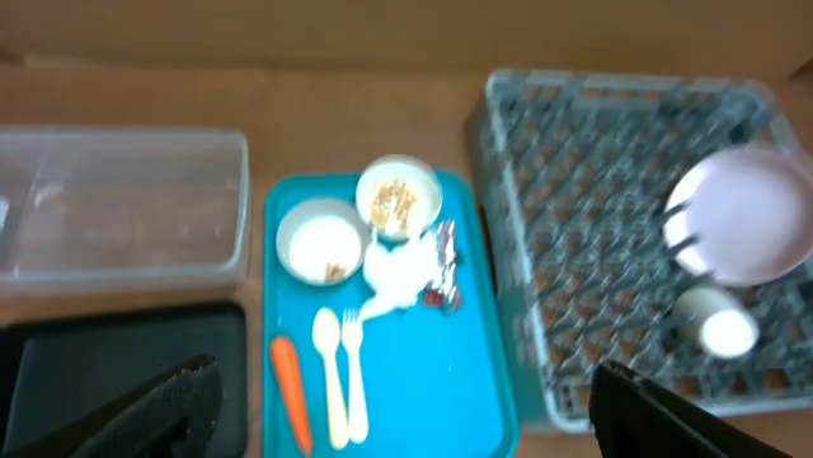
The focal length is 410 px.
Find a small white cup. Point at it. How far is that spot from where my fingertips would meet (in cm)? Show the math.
Where the fingertips would meet: at (403, 376), depth ≈ 9.5 cm
Small white cup: at (724, 330), depth ≈ 49.3 cm
Forward = object depth − fingertip depth = 49.3 − 9.5 = 39.8 cm
Right of the fingertips ≈ 38.3 cm
Down from the fingertips ≈ 8.7 cm
Total distance = √(forward² + right² + down²) = √(39.8² + 38.3² + 8.7²) = 55.9 cm
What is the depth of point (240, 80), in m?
0.679
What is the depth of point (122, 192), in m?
0.574
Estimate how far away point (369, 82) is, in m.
0.715
